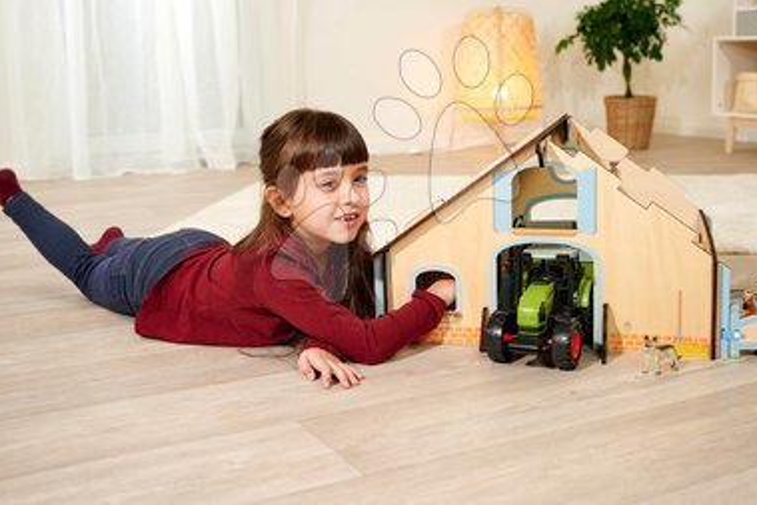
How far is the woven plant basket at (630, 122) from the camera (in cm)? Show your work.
Edges: (632, 95), (632, 150)
Actual size ≈ 21.1 cm
Size in pixels = 150 - 95 = 55 px
Focal length ≈ 1020 px
Depth = focal length · actual size / size in pixels = 1020 · 21.1 / 55 = 391.3 cm
